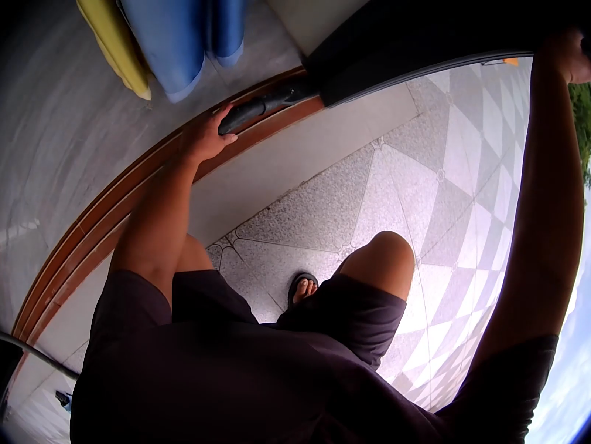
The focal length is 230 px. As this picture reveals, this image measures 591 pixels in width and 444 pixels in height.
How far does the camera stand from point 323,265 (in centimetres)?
77.3

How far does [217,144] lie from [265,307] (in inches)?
21.75

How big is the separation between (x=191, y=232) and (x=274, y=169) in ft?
0.969

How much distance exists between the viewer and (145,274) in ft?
0.757

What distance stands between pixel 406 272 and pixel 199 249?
40.8 centimetres

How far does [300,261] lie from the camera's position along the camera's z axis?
2.412 ft

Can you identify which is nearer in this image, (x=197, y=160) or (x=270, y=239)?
(x=197, y=160)

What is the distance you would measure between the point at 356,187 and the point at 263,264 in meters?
0.398

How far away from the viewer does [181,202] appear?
0.325m

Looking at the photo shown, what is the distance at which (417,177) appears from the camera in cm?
83.9

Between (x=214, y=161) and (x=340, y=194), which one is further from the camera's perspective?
(x=340, y=194)

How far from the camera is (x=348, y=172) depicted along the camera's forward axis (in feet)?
2.388

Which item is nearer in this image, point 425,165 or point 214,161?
point 214,161

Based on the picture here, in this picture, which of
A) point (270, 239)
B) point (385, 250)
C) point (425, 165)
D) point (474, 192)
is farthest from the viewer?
point (474, 192)

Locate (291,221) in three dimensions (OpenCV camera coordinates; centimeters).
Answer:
(-1.3, -0.1, 69.7)

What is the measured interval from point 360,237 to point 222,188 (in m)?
0.500

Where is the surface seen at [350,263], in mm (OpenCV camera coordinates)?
(119, 89, 479)

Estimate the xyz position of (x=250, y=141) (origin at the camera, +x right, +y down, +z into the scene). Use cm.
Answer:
(-12.3, -22.3, 59.7)

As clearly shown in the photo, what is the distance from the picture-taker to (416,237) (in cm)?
91.0

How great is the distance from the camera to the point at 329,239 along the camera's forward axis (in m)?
0.757

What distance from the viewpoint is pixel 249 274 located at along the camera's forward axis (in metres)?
0.686

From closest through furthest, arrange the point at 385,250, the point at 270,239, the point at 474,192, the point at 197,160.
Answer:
1. the point at 197,160
2. the point at 385,250
3. the point at 270,239
4. the point at 474,192

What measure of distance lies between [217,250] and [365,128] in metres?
0.627
